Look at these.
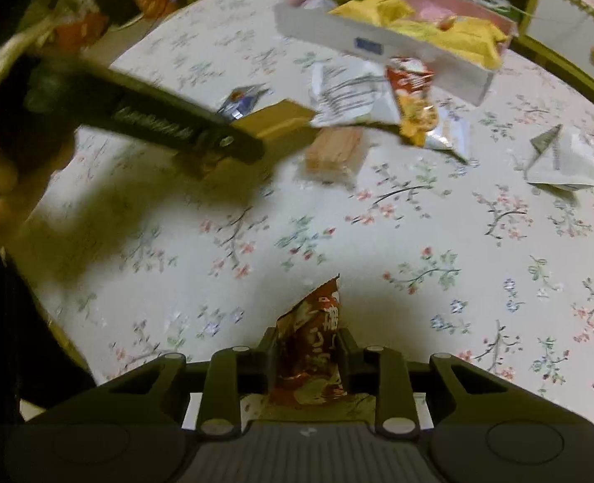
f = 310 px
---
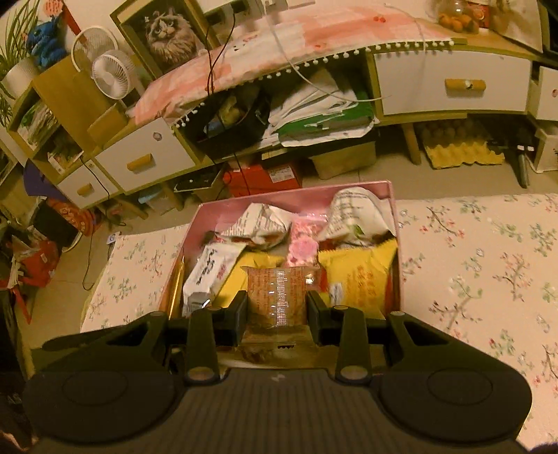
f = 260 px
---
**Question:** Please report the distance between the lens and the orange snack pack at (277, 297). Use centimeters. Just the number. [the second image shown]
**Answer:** 13.4

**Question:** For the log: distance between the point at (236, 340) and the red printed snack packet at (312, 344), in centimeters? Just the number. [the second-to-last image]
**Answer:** 7.7

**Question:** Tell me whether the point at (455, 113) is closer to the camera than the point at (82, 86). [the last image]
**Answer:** yes

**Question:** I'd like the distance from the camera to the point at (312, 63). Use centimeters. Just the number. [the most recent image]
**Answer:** 47.3

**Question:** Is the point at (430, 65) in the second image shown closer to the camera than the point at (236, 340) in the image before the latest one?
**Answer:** no

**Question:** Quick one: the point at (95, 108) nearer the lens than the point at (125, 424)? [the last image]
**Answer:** no

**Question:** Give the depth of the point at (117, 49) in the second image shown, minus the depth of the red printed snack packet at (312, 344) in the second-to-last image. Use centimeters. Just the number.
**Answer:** 46.3

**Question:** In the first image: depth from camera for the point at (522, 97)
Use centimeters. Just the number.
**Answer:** 24.6

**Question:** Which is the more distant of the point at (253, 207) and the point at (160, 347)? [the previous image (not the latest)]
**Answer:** point at (253, 207)

